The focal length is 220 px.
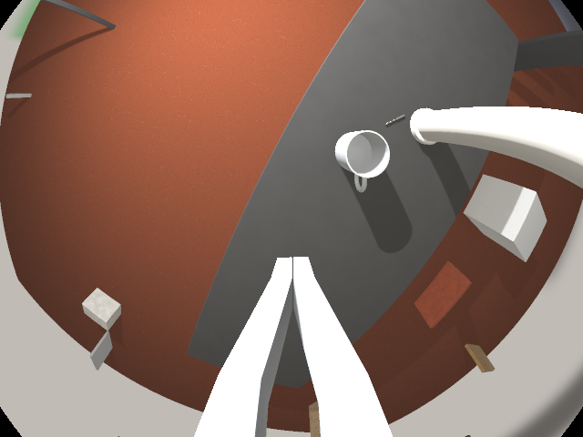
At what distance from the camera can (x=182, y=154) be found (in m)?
1.11

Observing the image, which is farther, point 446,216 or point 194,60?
point 194,60

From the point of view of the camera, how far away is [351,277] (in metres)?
0.56

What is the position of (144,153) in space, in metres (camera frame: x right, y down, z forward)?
(-0.925, -0.409, 1.096)

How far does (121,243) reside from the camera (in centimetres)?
131.4

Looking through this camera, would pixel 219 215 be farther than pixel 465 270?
No

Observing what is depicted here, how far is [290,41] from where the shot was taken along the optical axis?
0.90 m

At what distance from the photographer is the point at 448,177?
469 mm

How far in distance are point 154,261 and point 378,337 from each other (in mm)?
1990

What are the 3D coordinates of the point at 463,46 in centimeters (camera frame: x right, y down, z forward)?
(48.9, -48.9, 33.1)

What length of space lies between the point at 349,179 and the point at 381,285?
332mm

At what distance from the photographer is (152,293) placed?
1473 mm

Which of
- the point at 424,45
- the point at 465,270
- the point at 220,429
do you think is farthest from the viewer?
the point at 465,270

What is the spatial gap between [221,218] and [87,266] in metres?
1.65

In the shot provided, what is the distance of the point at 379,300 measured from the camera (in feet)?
1.97

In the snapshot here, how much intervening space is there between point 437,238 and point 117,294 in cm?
241.1

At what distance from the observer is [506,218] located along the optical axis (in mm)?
860
